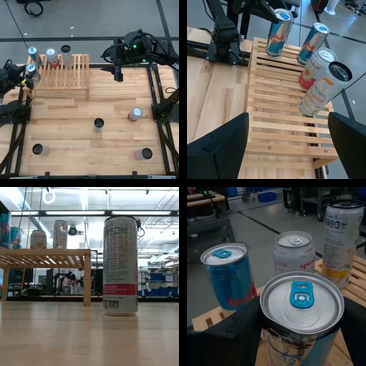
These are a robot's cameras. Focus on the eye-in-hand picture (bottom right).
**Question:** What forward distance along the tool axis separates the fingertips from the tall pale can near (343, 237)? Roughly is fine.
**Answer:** around 16 cm

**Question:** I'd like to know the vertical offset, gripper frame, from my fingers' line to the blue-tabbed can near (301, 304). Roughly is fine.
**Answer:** up 1 cm

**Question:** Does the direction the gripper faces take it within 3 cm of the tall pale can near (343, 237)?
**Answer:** no

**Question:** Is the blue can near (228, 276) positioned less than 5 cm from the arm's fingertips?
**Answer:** no

